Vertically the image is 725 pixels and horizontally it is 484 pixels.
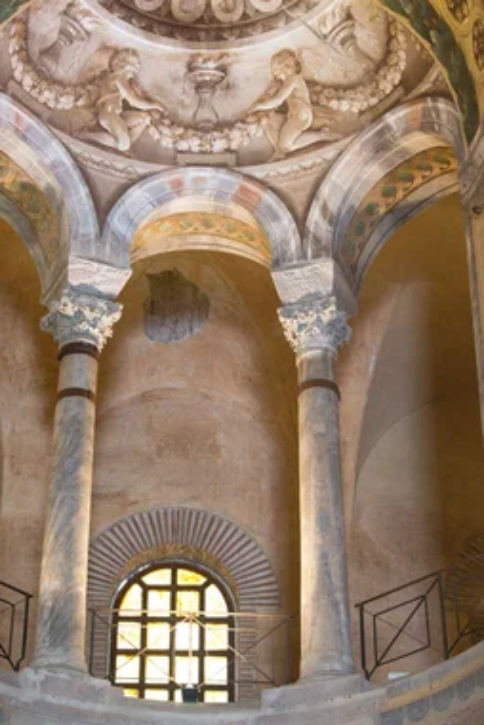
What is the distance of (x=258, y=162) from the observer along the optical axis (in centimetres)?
1553

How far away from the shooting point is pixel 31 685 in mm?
12376

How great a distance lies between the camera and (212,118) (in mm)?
15669

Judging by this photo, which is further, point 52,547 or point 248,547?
point 248,547

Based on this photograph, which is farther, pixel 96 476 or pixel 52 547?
pixel 96 476

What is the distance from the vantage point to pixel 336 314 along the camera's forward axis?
14.6 metres

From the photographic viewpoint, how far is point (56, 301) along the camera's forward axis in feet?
47.9

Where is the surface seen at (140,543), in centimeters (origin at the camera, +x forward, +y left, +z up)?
(1655, 100, -178)

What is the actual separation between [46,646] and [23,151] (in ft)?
15.1

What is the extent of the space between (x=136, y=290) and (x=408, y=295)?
2841 millimetres

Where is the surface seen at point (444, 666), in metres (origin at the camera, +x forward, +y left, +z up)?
(11.82, -1.42, -2.13)

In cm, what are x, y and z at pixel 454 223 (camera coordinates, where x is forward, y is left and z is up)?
(1672, -211, 138)

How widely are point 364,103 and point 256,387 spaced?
11.6 feet

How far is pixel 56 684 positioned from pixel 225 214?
5073 mm

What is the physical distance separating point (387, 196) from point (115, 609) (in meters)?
4.60

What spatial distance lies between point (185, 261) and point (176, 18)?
9.00 ft

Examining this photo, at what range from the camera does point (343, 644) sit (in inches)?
509

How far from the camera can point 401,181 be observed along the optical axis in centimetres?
1521

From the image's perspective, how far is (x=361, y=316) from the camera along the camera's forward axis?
16.8 m

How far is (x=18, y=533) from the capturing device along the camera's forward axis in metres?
16.2
